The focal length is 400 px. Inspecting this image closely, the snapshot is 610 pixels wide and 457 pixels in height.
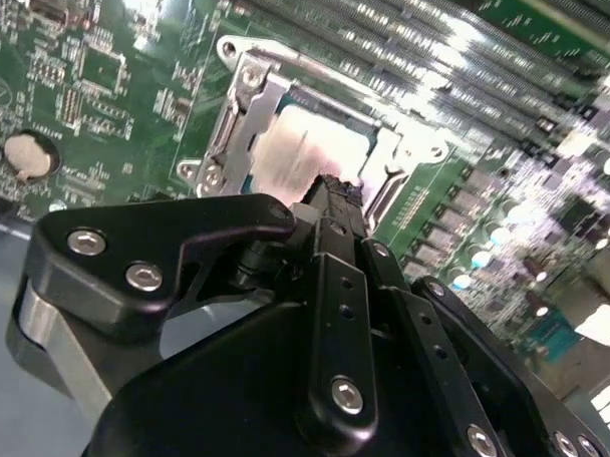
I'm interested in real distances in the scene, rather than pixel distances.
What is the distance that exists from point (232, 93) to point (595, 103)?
13.6 centimetres

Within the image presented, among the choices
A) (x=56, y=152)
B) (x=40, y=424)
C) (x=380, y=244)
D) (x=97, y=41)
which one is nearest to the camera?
(x=380, y=244)

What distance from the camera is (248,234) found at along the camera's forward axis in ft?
0.332

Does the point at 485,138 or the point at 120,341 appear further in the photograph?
the point at 485,138

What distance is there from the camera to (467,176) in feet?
0.559

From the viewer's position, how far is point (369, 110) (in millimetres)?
160

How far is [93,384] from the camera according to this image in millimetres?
63

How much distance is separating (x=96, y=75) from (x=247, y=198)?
10.0 cm

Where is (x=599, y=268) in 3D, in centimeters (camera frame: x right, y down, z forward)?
(13.8, 1.9, 18.4)

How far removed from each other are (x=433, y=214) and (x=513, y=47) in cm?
7.4

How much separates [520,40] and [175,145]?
0.469ft

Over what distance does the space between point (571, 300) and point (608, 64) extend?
0.349 feet

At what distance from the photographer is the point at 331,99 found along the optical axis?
6.21 inches

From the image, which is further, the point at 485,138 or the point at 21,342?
the point at 485,138

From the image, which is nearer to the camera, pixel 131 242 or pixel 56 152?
pixel 131 242

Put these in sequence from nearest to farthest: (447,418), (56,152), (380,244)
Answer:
(447,418)
(380,244)
(56,152)

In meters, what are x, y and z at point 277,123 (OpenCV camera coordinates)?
(-0.011, -0.042, 0.159)

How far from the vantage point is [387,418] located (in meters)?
0.071

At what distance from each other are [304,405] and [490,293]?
0.171m

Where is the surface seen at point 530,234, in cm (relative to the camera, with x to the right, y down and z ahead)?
(10.6, 0.3, 18.6)

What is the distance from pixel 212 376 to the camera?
0.064 m

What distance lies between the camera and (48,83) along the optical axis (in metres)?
0.164

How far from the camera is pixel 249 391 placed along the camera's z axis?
64 millimetres
